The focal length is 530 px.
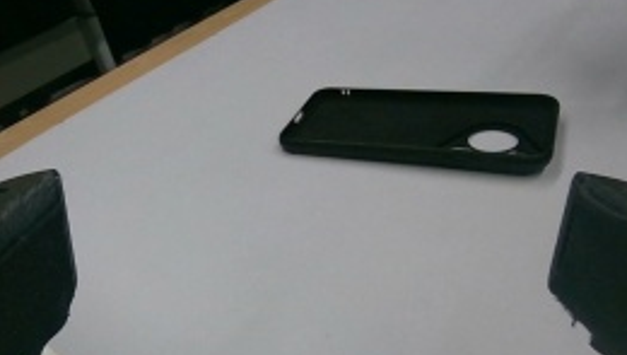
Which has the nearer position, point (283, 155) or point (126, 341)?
point (126, 341)

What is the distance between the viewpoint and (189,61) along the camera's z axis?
525 mm

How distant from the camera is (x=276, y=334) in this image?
22.9 centimetres

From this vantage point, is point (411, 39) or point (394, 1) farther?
point (394, 1)

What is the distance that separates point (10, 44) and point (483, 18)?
1710 mm

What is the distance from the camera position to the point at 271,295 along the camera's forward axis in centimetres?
24.9

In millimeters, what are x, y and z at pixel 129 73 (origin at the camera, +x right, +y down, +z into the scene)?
(-201, -112, 565)

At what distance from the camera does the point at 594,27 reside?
46.2 centimetres

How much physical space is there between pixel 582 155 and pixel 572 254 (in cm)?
25.3

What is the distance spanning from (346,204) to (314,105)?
12.3 centimetres

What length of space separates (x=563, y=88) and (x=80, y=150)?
1.173 ft

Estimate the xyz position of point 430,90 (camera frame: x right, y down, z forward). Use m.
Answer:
(0.087, -0.064, 0.405)

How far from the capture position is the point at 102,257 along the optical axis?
288 millimetres

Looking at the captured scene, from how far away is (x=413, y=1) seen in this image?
0.58 m

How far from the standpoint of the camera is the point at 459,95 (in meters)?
0.38

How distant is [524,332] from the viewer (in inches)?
8.52

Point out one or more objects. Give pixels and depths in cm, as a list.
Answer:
- phone case [425, 126]: 35.8 cm

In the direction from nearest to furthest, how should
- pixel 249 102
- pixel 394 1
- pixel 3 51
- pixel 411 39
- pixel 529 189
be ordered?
pixel 529 189, pixel 249 102, pixel 411 39, pixel 394 1, pixel 3 51
